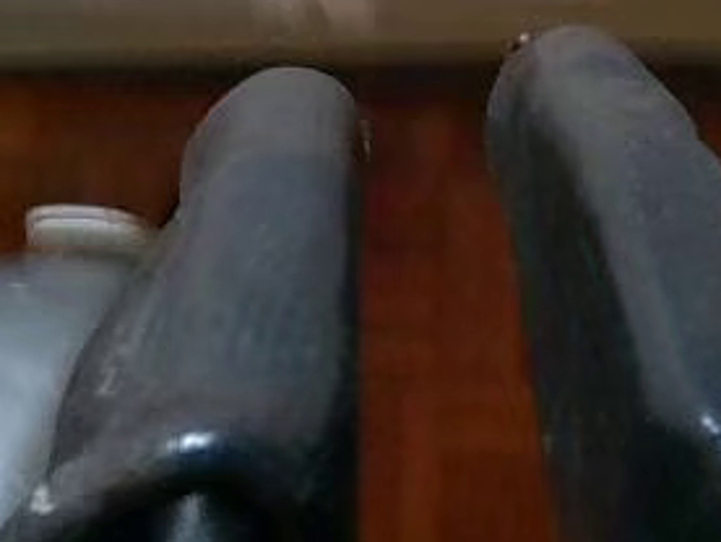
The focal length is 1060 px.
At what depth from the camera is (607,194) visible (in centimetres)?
6.8

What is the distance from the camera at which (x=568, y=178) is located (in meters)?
0.072

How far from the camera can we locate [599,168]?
2.76 inches

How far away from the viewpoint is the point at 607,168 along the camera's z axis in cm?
7.0

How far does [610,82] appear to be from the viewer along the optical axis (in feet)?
0.268
